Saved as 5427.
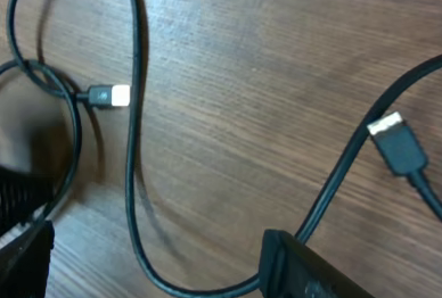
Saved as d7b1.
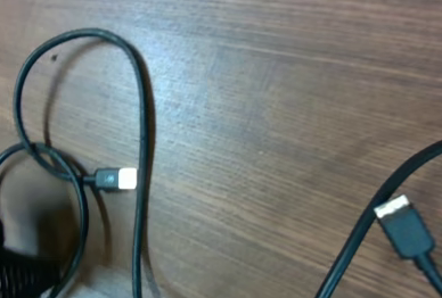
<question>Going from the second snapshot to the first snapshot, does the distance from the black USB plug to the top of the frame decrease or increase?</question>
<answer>decrease</answer>
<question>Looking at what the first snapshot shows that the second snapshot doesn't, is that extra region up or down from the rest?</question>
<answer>down</answer>
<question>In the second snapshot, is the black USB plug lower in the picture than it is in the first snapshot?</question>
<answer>yes</answer>
